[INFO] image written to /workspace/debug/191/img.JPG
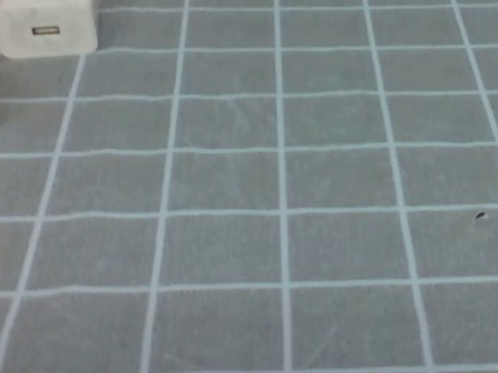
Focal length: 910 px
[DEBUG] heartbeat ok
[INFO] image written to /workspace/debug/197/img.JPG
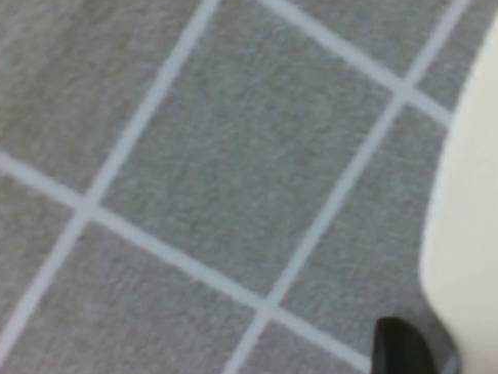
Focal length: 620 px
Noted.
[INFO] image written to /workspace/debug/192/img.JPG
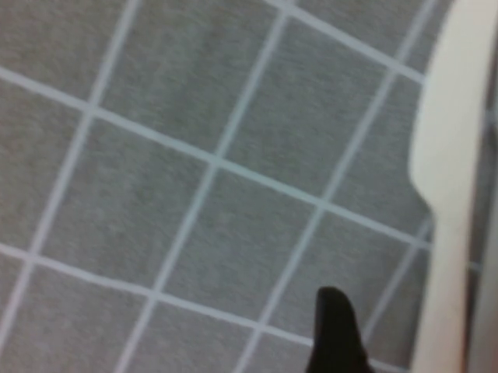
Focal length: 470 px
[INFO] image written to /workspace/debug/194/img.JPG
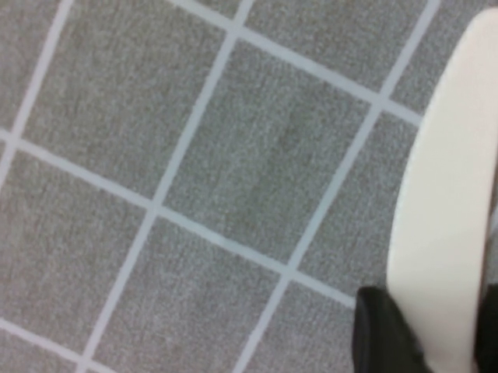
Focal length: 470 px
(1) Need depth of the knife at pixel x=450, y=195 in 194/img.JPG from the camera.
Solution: 11.8 centimetres
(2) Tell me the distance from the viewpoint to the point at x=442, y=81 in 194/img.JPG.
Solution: 11.2 centimetres
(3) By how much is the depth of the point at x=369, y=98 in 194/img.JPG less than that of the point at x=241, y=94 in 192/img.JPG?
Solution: 2.6 centimetres
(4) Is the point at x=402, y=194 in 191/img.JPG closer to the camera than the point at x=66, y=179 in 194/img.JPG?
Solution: No
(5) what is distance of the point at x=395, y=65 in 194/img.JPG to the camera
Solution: 11.1 centimetres
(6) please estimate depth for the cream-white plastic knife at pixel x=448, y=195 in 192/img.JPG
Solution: 16.1 centimetres
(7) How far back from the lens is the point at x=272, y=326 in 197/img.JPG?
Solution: 11.8 centimetres
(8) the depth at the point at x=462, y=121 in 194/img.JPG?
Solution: 11.5 centimetres
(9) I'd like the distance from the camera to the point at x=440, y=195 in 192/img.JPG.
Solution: 16.1 centimetres
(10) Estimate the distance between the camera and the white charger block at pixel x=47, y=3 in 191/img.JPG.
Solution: 48.0 centimetres
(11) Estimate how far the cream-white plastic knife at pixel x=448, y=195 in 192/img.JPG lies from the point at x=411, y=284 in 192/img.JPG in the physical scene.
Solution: 3.5 centimetres
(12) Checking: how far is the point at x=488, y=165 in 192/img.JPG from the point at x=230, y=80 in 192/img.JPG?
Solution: 9.2 centimetres
